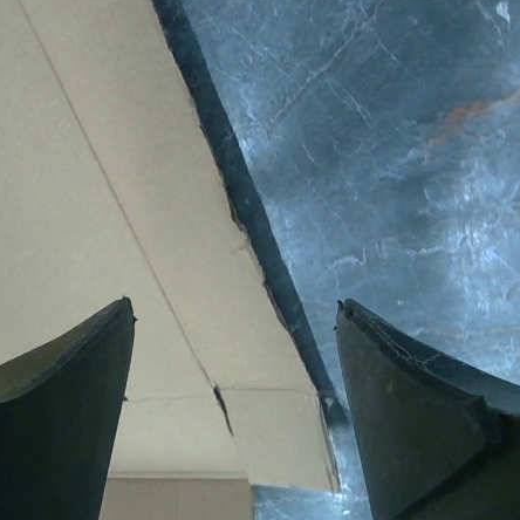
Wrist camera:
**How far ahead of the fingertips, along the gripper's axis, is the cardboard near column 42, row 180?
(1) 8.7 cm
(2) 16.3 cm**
1

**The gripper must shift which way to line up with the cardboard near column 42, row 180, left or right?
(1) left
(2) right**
1

